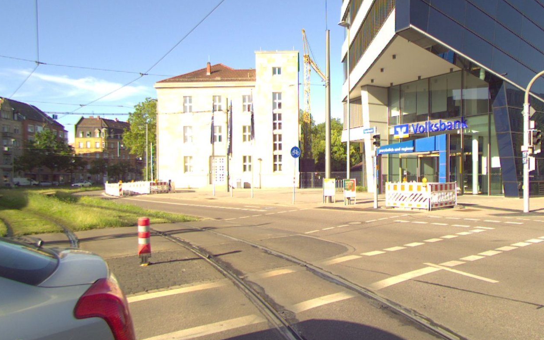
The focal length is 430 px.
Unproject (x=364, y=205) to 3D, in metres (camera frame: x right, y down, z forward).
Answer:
(4.09, 1.52, 18.64)

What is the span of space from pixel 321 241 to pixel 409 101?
26.0m

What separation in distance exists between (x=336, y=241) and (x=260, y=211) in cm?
879

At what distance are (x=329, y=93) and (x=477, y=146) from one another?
44.2ft

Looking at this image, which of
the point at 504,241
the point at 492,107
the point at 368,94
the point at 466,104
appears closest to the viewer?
the point at 504,241

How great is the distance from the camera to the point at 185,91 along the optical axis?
52.2 m

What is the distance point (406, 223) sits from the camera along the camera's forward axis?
12333 mm

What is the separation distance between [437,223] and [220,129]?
137ft

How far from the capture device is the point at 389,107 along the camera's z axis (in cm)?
3426

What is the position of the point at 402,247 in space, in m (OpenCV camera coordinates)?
(2.61, 1.49, 8.39)

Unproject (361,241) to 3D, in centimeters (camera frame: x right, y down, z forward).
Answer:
(201, 154, 945)

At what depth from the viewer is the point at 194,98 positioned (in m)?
52.1

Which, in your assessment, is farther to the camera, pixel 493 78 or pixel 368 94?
pixel 368 94

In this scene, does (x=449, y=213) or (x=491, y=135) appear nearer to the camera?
(x=449, y=213)

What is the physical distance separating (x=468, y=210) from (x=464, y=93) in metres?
15.8

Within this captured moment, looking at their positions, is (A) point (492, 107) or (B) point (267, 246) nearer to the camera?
(B) point (267, 246)

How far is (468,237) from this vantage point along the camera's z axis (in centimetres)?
938

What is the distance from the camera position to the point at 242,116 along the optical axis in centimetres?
5172

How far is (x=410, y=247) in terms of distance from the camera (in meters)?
8.35

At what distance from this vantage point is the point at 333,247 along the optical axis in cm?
861

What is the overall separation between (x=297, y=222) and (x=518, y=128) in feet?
54.7

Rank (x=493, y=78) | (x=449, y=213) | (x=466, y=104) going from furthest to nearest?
(x=466, y=104), (x=493, y=78), (x=449, y=213)

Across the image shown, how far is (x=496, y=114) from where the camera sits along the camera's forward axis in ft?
77.7
